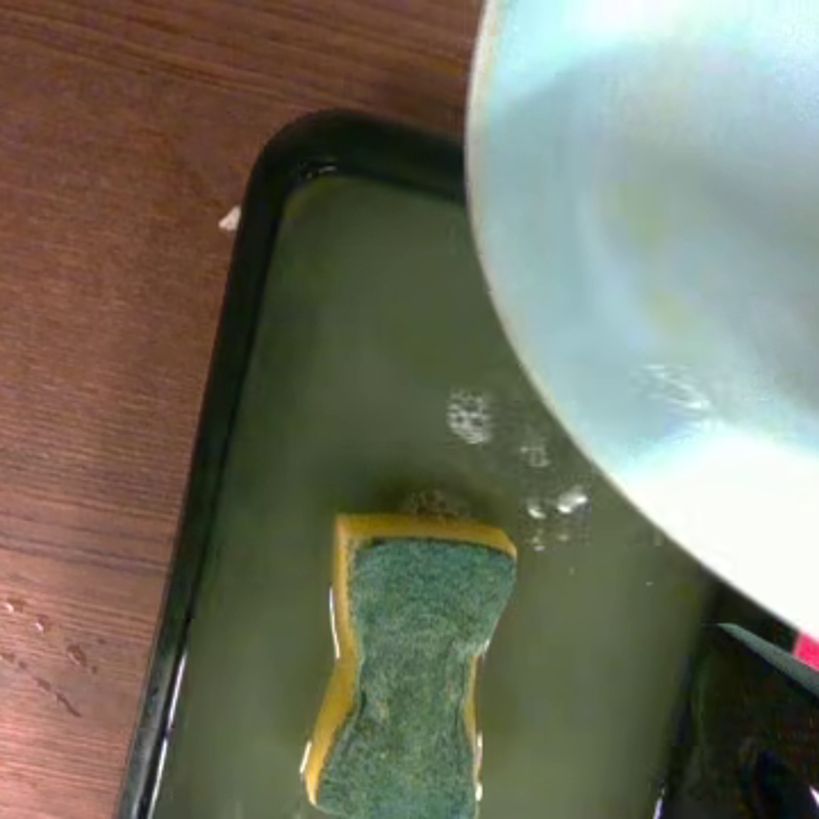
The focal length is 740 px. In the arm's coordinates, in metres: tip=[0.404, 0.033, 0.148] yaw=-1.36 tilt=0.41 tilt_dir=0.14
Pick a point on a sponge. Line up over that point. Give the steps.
Sponge: at (419, 569)
Where the gripper would land: (322, 489)
Gap right in the picture ≈ 0.029 m
Gap up in the picture ≈ -0.021 m
Picture right, in the arm's axes = (cos(yaw), sin(yaw)) = (cos(-1.36), sin(-1.36)) = (0.209, -0.978)
Picture up, in the arm's axes = (-sin(yaw), cos(yaw)) = (0.978, 0.209)
Move = gap right * picture right + gap up * picture up = 0.029 * (0.209, -0.978) + (-0.021) * (0.978, 0.209) = (-0.014, -0.033) m
New position = tip + move = (0.404, 0.033) + (-0.014, -0.033) = (0.390, 0.000) m
Length of the move = sqrt((-0.014)^2 + (-0.033)^2) = 0.036 m
Lined up to begin with (within 0.02 m)? 0.036 >= 0.02, so no
